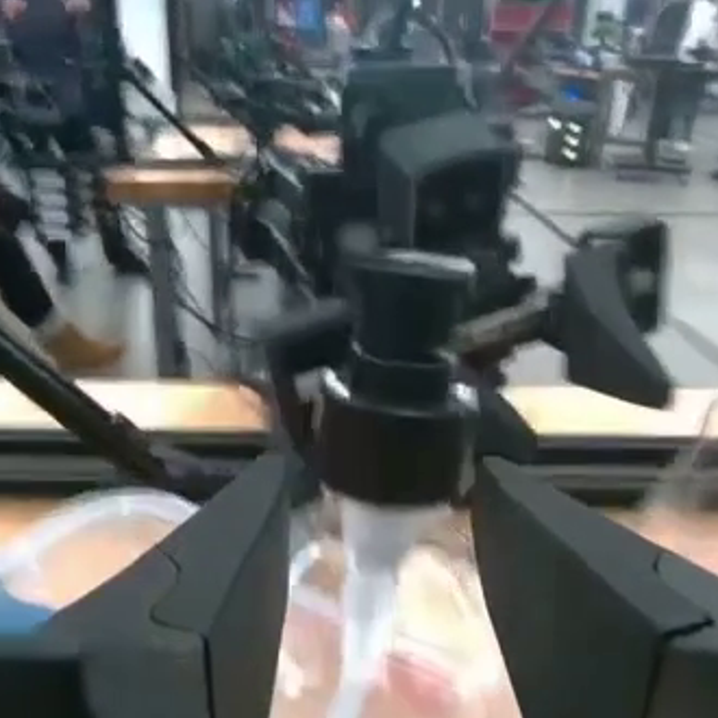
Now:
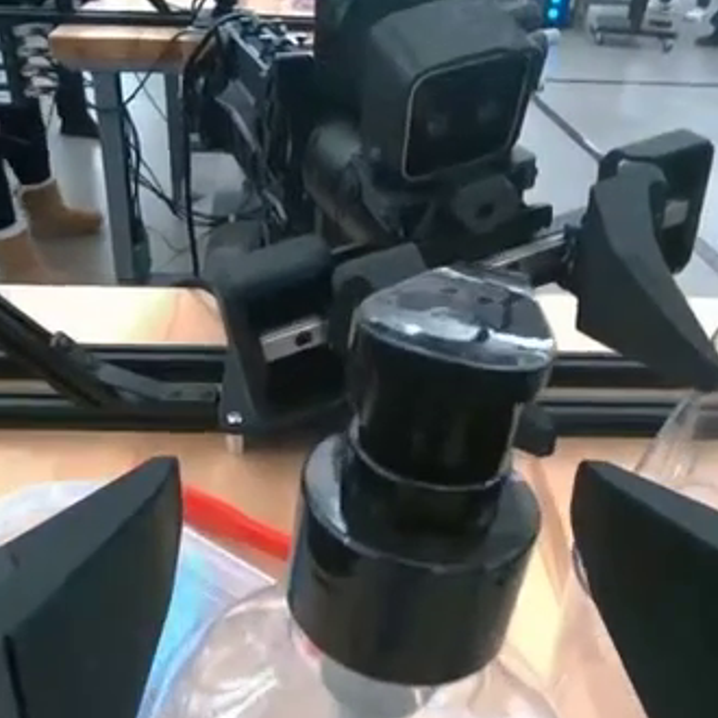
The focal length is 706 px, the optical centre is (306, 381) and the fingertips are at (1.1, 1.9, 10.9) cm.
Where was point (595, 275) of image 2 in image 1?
[572, 326]
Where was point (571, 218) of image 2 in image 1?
[554, 287]
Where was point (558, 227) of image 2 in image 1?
[543, 293]
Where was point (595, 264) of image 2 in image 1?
[572, 317]
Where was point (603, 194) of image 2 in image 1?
[576, 263]
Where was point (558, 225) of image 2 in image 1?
[542, 291]
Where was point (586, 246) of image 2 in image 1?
[566, 306]
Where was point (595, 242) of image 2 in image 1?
[572, 301]
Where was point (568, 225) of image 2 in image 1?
[552, 291]
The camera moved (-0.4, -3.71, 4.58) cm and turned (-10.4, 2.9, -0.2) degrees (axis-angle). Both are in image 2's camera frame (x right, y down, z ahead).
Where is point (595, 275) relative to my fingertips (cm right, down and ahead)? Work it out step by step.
In image 1: (572, 326)
Lens distortion: small
Corrected for the turn = (572, 326) rotated by (10.4, -2.9, 0.2) degrees = (540, 197)
Disparity in y = 197 - 275 = -78 px
Pixels from centre = 197 - 381 = -184 px
Depth = (focal length · move down - pixels from centre · move ahead) / disparity = (706 · (-3.71) - (-184) · 4.58) / (-78) = (-2619.26 - (-842.72)) / (-78) = -1776.54 / (-78) = 22.8 cm
Right of the camera = (x - centre x) · depth / focal length = (595 - 306) · 22.8 / 706 = 9.3 cm
Down from the camera = (y - centre y) · depth / focal length = (275 - 381) · 22.8 / 706 = -3.4 cm
From the fingertips = (right, down, depth) - fingertips = (9.3, -3.4, 22.8) - (1.1, 1.9, 10.9) = (8.2, -5.3, 11.9) cm
If I closed now, would that point be between the fingertips? no
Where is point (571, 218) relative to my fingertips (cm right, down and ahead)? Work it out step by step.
In image 1: (554, 287)
Lens distortion: small
Corrected for the turn = (554, 287) rotated by (10.4, -2.9, 0.2) degrees = (524, 155)
Disparity in y = 155 - 218 = -63 px
Pixels from centre = 155 - 381 = -226 px
Depth = (focal length · move down - pixels from centre · move ahead) / disparity = (706 · (-3.71) - (-226) · 4.58) / (-63) = (-2619.26 - (-1035.08)) / (-63) = -1584.18 / (-63) = 25.1 cm
Right of the camera = (x - centre x) · depth / focal length = (571 - 306) · 25.1 / 706 = 9.4 cm
Down from the camera = (y - centre y) · depth / focal length = (218 - 381) · 25.1 / 706 = -5.8 cm
From the fingertips = (right, down, depth) - fingertips = (9.4, -5.8, 25.1) - (1.1, 1.9, 10.9) = (8.3, -7.7, 14.2) cm
If I closed now, would that point be between the fingertips? no
